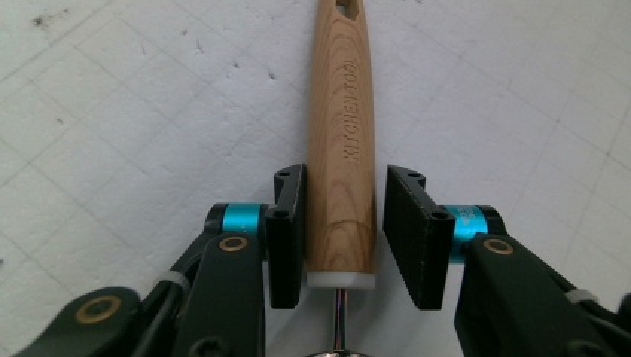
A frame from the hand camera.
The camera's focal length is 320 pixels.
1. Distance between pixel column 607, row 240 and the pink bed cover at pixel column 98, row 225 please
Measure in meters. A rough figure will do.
I can't see the pink bed cover here.
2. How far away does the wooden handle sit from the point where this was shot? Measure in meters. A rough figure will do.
0.09 m.
